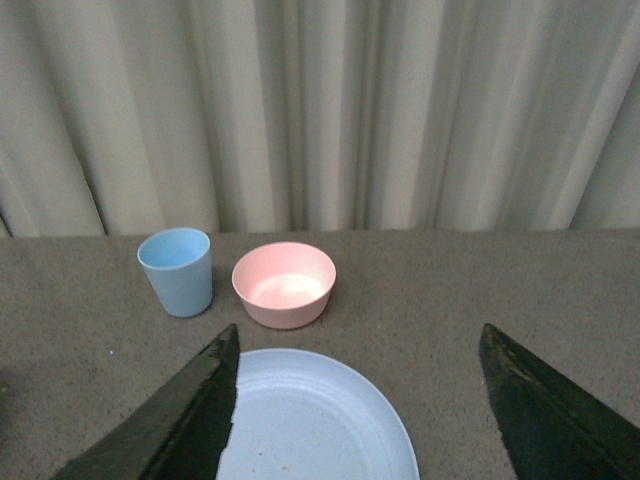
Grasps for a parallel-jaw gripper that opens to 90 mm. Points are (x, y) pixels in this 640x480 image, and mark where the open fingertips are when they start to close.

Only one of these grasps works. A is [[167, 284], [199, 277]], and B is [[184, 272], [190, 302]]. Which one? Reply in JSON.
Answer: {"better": "B", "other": "too_narrow"}

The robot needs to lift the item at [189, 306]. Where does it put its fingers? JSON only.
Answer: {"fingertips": [[142, 292], [222, 269]]}

